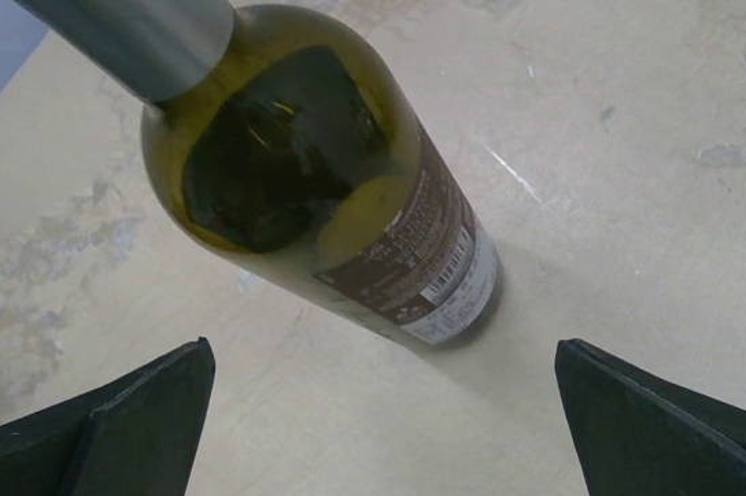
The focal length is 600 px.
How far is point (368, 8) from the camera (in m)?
0.417
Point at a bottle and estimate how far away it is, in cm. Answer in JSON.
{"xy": [303, 180], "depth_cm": 14.0}
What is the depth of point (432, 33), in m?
0.390
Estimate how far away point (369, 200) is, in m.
0.153
